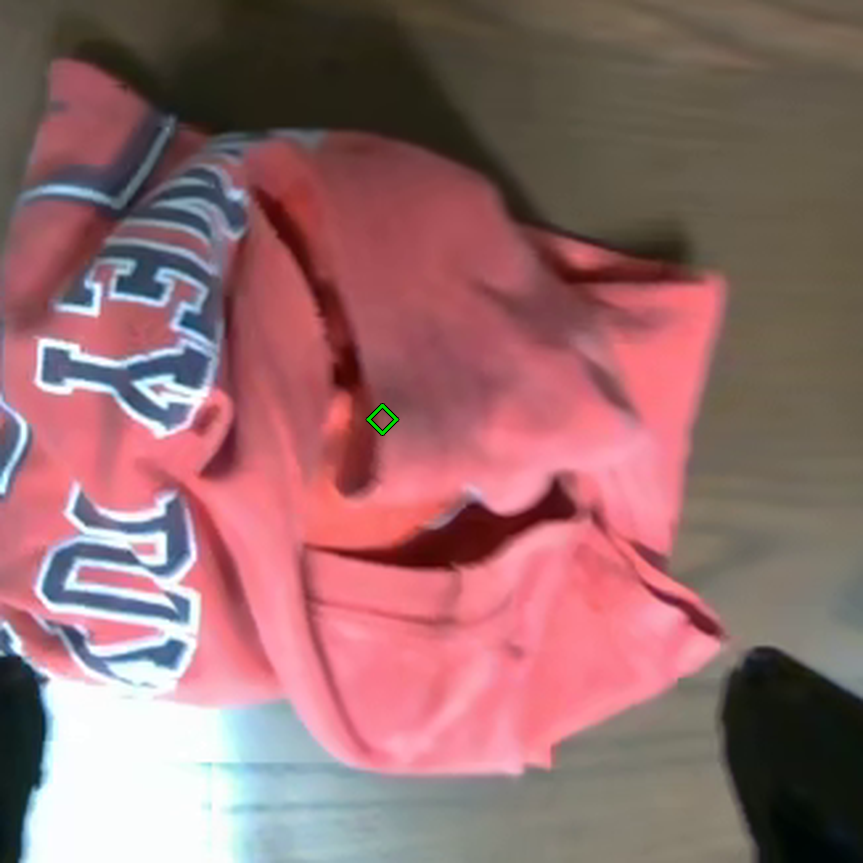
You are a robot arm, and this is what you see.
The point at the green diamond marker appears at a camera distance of 0.205 m.
